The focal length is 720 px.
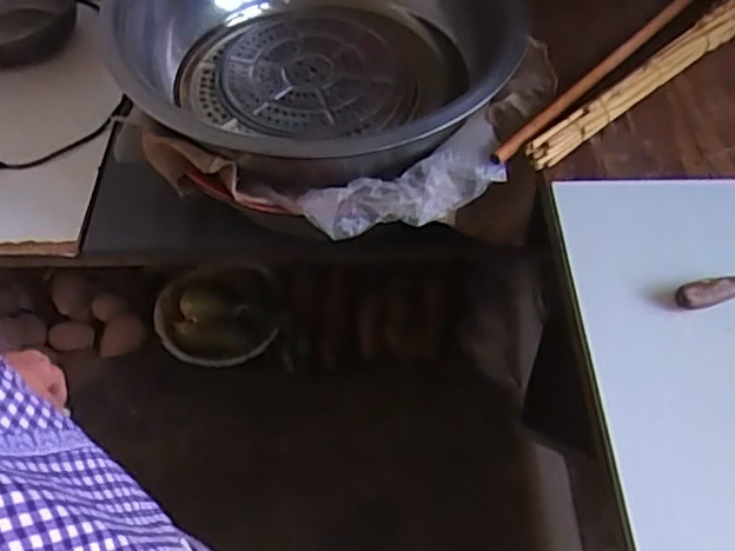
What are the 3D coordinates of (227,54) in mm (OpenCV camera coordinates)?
(-210, -332, 1082)

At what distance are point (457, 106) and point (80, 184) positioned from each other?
648 millimetres

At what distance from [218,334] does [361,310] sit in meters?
0.30

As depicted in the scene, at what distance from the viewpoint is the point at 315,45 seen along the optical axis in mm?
1070

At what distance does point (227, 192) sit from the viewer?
88.9 centimetres

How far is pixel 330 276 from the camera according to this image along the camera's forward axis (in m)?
1.39

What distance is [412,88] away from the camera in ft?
3.36

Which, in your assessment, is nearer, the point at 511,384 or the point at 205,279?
the point at 511,384

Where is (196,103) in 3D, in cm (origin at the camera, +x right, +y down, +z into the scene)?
(-24.7, -24.9, 103.8)

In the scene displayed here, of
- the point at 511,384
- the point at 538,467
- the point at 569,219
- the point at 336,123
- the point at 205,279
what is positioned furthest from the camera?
the point at 205,279

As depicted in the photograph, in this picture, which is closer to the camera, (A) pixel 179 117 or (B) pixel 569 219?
(B) pixel 569 219

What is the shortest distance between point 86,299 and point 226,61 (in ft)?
2.57

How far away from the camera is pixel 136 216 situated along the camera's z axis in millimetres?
1045

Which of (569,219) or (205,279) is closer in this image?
(569,219)

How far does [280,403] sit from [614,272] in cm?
92.0

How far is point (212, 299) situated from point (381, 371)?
384 mm

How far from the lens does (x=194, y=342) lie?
1.49 metres

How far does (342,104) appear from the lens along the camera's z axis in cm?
102.5

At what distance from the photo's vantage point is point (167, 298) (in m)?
1.57

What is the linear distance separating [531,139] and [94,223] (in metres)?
0.63

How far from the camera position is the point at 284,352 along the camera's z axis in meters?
1.45

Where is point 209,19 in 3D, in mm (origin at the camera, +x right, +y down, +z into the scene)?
(-242, -392, 1101)

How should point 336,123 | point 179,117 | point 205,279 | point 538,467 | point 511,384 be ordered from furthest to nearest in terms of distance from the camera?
point 205,279, point 511,384, point 538,467, point 336,123, point 179,117
